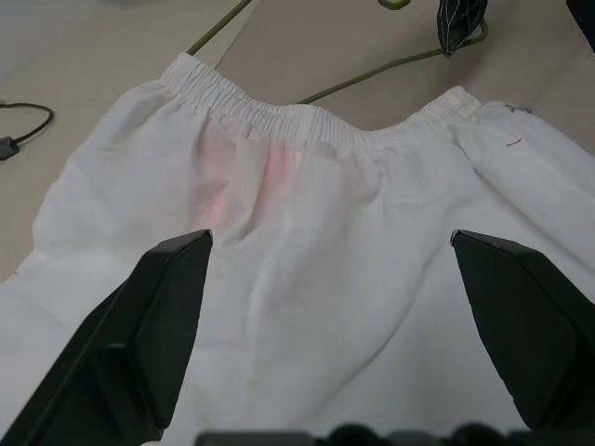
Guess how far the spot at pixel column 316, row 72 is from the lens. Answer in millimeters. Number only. 380
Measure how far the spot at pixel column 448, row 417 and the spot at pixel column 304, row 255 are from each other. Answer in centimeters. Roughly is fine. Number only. 10
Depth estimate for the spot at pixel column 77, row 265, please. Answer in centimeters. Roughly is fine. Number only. 23
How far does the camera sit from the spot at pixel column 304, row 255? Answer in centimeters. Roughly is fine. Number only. 20
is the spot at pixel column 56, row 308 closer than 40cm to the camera yes
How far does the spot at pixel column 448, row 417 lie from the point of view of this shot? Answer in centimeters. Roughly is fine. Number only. 15
